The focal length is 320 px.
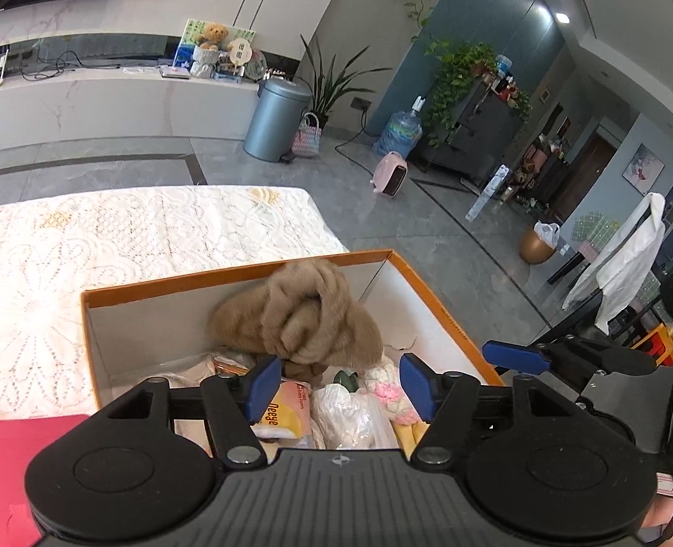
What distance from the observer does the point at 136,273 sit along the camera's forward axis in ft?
0.962

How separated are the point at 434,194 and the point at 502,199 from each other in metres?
1.539

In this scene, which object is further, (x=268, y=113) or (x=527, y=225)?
(x=527, y=225)

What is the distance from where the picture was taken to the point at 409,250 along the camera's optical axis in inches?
58.41

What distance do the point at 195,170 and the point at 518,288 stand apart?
74.55 inches

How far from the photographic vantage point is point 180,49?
1.197m

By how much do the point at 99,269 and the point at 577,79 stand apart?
5020 mm

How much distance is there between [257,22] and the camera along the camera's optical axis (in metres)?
1.307

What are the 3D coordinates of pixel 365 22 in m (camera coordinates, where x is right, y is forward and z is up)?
(0.175, 1.577, 1.583)

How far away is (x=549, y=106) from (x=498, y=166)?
1.284 meters

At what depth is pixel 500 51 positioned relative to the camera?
2.165 meters

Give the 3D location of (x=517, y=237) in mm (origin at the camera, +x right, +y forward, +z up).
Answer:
(1587, 2522, 324)

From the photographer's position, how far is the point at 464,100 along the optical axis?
7.055 feet

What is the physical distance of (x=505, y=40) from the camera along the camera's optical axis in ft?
6.817

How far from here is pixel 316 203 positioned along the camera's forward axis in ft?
4.744

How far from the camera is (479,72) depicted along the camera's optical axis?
2002 mm

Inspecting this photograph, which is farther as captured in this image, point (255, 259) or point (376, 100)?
point (376, 100)

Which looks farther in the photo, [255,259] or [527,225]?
[527,225]

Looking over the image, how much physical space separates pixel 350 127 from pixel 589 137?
162.58 inches

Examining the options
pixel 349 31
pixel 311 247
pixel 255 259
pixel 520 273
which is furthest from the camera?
pixel 520 273

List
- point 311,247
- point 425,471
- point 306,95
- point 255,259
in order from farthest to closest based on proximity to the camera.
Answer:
1. point 306,95
2. point 311,247
3. point 255,259
4. point 425,471

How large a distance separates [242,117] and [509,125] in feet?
8.341

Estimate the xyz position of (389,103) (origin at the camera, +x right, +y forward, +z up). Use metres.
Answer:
(0.393, 2.190, 1.288)
